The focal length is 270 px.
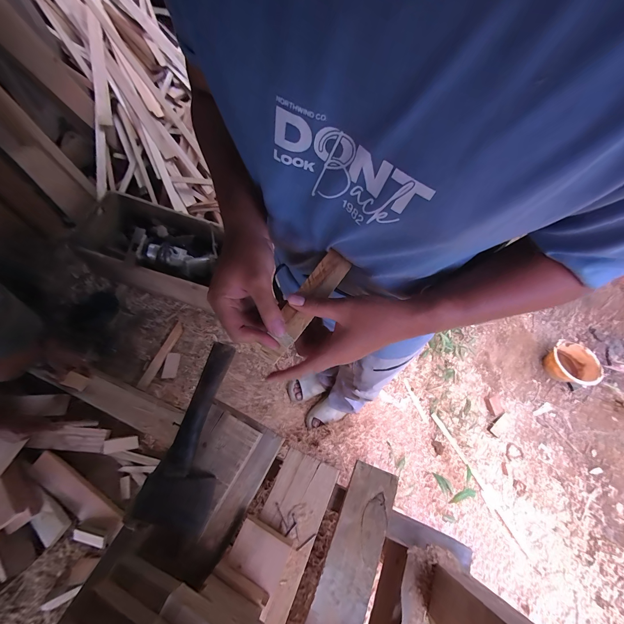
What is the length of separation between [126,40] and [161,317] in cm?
153.0

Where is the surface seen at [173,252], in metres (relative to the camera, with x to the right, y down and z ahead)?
(-0.549, -0.236, 1.089)

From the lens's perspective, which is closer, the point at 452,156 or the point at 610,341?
the point at 452,156

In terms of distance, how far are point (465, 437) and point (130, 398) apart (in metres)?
1.60

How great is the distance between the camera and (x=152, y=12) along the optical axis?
5.166 ft

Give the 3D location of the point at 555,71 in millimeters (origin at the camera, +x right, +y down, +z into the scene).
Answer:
(130, -128, 146)

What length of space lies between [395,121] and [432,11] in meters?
0.05

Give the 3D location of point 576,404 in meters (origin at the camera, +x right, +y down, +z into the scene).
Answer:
(1.530, 0.534, 1.587)

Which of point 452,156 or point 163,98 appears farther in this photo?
point 163,98

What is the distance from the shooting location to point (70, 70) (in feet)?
4.70

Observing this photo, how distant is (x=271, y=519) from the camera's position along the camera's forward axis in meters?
0.44

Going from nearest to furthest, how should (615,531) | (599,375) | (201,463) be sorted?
(201,463)
(615,531)
(599,375)

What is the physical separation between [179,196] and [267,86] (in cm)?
134.6

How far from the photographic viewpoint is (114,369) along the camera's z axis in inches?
45.31

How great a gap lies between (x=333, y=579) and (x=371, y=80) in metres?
0.59

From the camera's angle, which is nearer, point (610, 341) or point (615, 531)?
point (615, 531)

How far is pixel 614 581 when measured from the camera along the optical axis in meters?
1.23

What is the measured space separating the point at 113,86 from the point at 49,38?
43.1 cm

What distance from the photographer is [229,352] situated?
0.50m

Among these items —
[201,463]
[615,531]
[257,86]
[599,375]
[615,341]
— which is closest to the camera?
[257,86]

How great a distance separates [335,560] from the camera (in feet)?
1.35

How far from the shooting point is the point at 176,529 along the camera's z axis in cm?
40.6

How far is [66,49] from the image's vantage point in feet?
4.66
